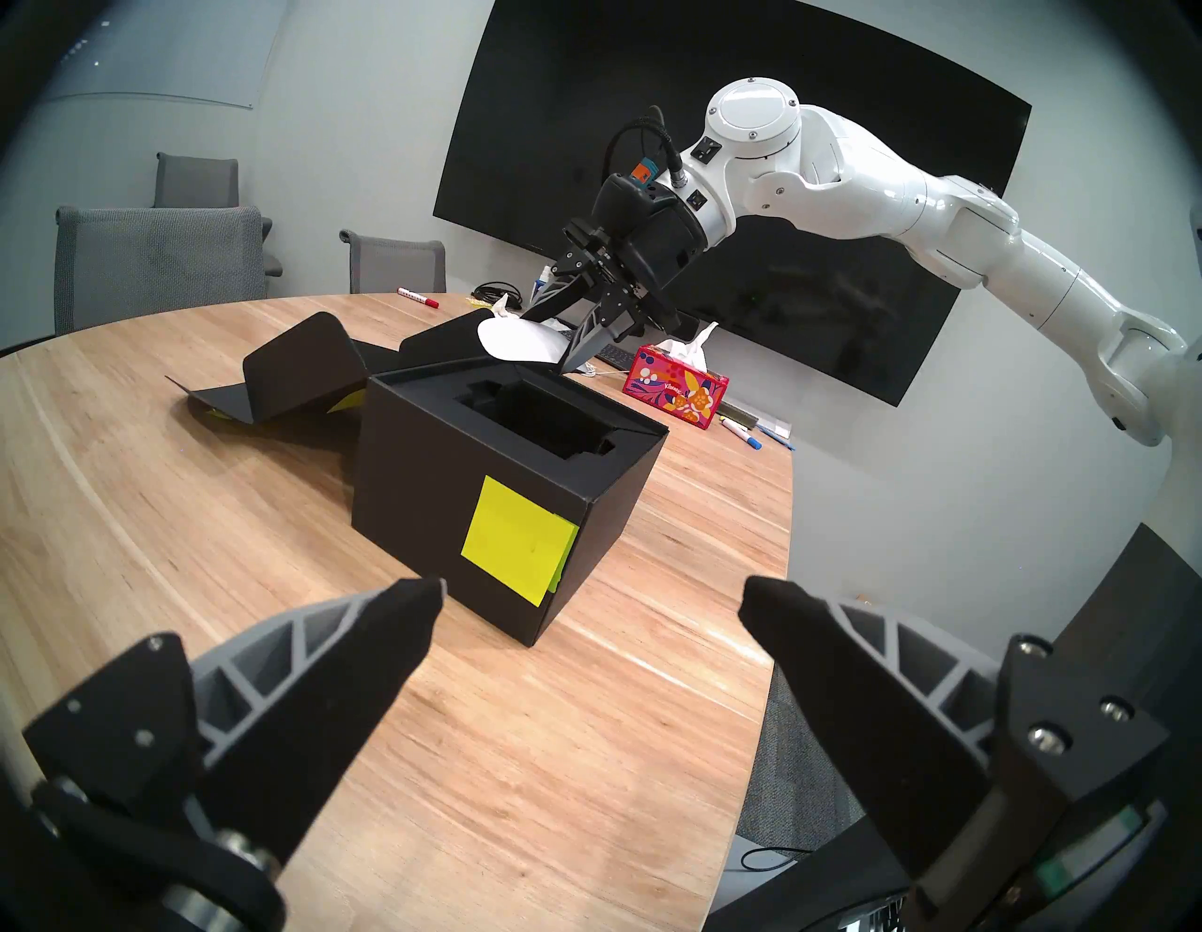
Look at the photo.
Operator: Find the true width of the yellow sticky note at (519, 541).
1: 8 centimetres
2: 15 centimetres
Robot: 1
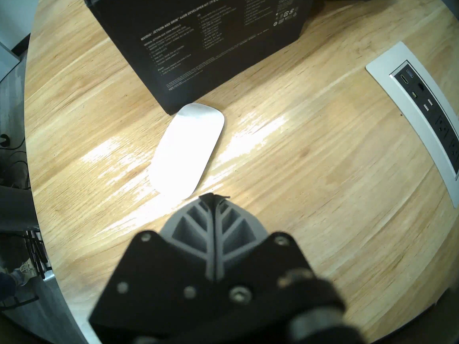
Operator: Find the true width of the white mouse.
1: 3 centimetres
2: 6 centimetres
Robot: 2
